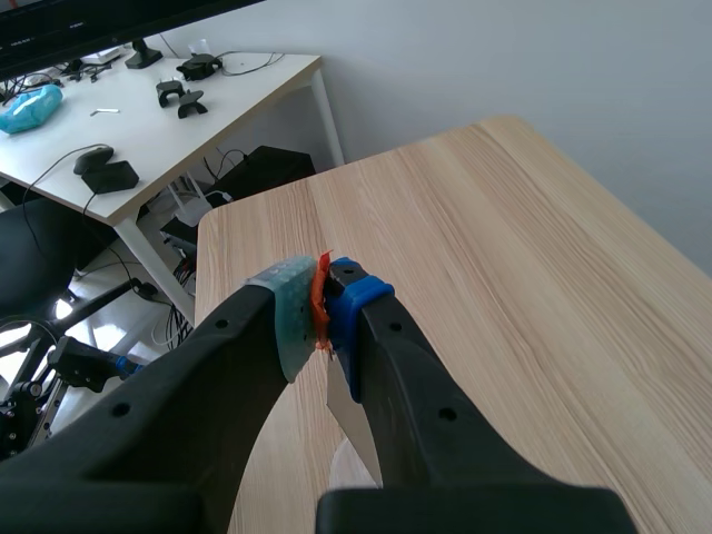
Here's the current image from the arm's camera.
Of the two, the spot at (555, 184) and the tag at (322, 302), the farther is the spot at (555, 184).
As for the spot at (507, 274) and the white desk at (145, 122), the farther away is the white desk at (145, 122).
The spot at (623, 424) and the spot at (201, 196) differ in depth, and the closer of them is the spot at (623, 424).
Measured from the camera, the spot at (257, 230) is 71.6 cm away.
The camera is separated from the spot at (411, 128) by 120.3 cm.
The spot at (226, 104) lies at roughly 110.5 cm from the camera.
